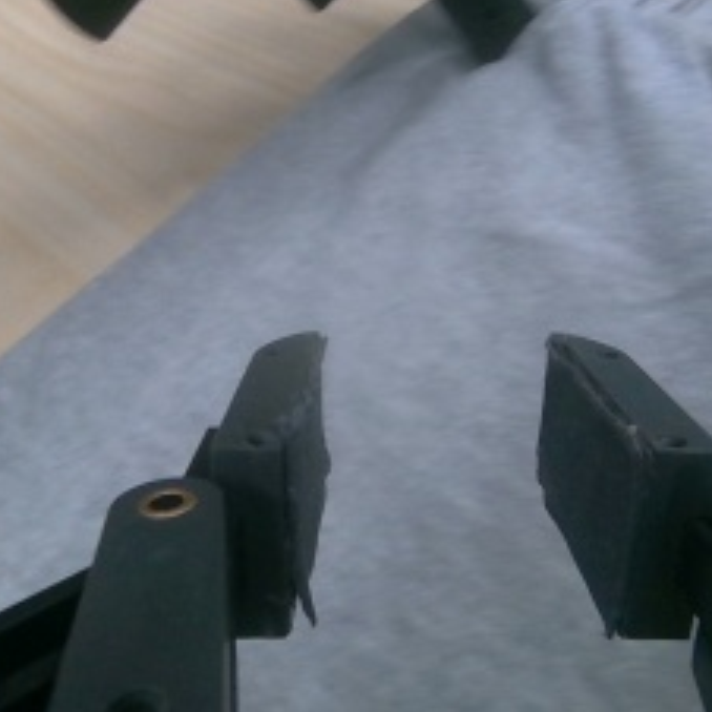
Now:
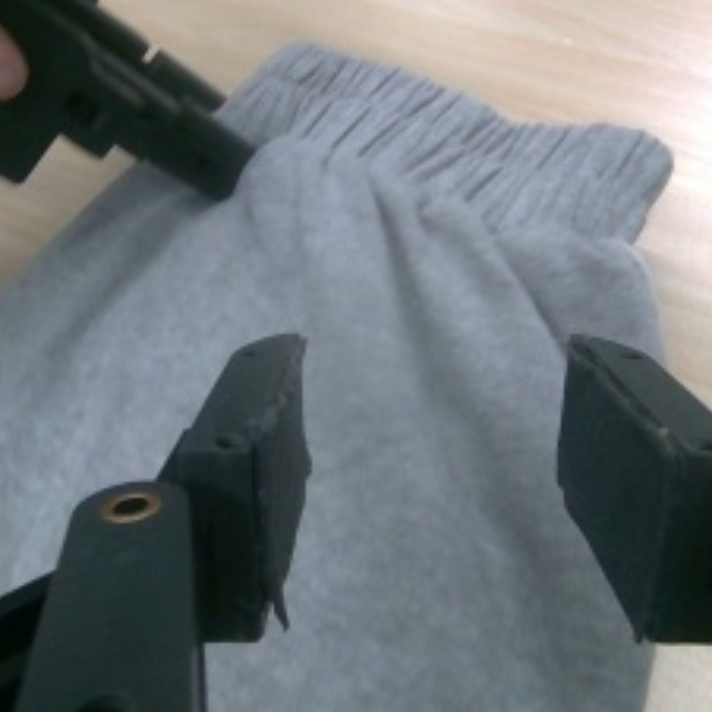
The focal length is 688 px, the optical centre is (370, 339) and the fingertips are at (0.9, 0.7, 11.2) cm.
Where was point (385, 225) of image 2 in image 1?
out of view
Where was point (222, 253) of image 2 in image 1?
[518, 100]
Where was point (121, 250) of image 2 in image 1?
[396, 96]
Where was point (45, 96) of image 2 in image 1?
out of view
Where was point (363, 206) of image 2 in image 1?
[689, 56]
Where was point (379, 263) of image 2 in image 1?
out of view
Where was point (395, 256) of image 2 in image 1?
out of view
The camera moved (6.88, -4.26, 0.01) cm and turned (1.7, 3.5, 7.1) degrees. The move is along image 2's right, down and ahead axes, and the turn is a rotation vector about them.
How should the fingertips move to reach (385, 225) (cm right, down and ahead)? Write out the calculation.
In image 1: out of view, so can't triangulate
Depth by eye ≈ 20.4 cm
Right of the camera = (x - centre x) · depth / focal length = (385 - 370) · 20.4 / 688 = 0.4 cm
Down from the camera = (y - centre y) · depth / focal length = (225 - 339) · 20.4 / 688 = -3.4 cm
From the fingertips = (right, down, depth) - fingertips = (0.4, -3.4, 20.4) - (0.9, 0.7, 11.2) = (-0.5, -4.1, 9.2) cm
Between the fingers? no
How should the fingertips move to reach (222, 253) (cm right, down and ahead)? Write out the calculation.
In image 1: (518, 100)
Lens distortion: small
Without the rotation = (518, 100) rotated by (-1.7, -3.5, -7.1) degrees = (445, 111)
Shift in x = 445 - 222 = 223 px
Pixels from centre = 445 - 370 = 75 px
Depth = (focal length · move right - pixels from centre · move ahead) / shift = (688 · 6.88 - 75 · 0.01) / 223 = (4733.44 - 0.75) / 223 = 4732.69 / 223 = 21.2 cm
Right of the camera = (x - centre x) · depth / focal length = (222 - 370) · 21.2 / 688 = -4.6 cm
Down from the camera = (y - centre y) · depth / focal length = (253 - 339) · 21.2 / 688 = -2.6 cm
From the fingertips = (right, down, depth) - fingertips = (-4.6, -2.6, 21.2) - (0.9, 0.7, 11.2) = (-5.5, -3.3, 10.0) cm
Between the fingers? no
